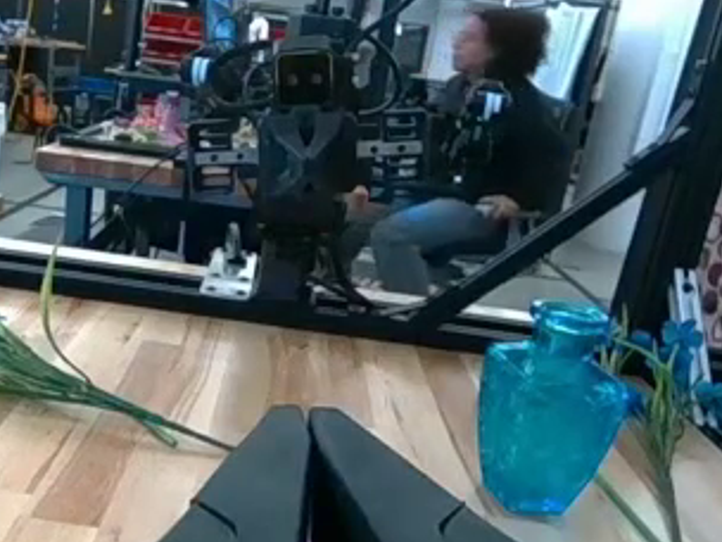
**From where this photo was taken, how far away is the surface at (x=314, y=215)? Measure in metres. Answer in a sentence.**
The depth at the surface at (x=314, y=215) is 0.737m.

**Give me the range from the camera to the surface at (x=397, y=448). Measure in metres. Answer in a sentence.**
The depth of the surface at (x=397, y=448) is 0.549m.

**Can you tell me whether the surface at (x=17, y=414) or the surface at (x=340, y=379) is closer to the camera? Answer in a sentence.**
Between the surface at (x=17, y=414) and the surface at (x=340, y=379), the one that comes first in depth is the surface at (x=17, y=414).

**0.37m: is the surface at (x=651, y=165) farther than that from the camera?**
Yes

**How far from the camera would you say the surface at (x=613, y=188) is? Measure in metres. Answer in a sentence.**
In camera coordinates, the surface at (x=613, y=188) has a depth of 0.753m.

**How far does the surface at (x=74, y=255) lie from the point of view of this shot? Measure in metres. Answer in a sentence.**
The camera sees the surface at (x=74, y=255) at a depth of 0.831m.

